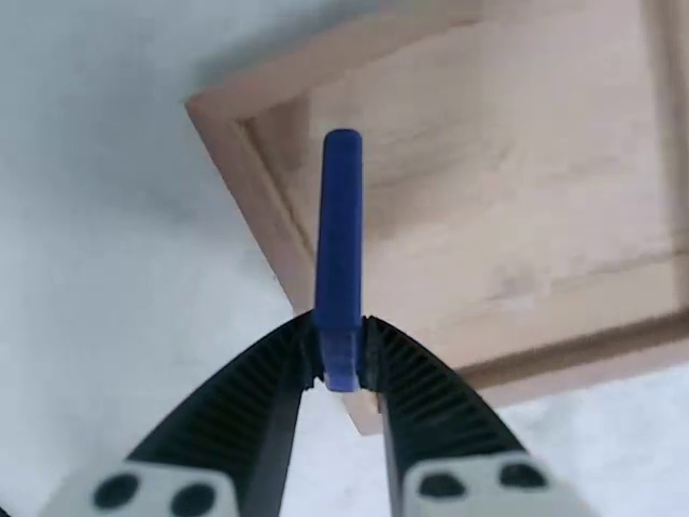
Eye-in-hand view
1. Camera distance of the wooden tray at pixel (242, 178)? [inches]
5.4 inches.
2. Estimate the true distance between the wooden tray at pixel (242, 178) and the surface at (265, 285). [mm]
37 millimetres.
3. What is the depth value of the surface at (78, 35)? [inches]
4.8 inches.
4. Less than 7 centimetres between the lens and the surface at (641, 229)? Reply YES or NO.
NO.
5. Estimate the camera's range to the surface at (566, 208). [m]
0.141 metres.
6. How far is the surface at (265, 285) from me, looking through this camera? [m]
0.156 metres.
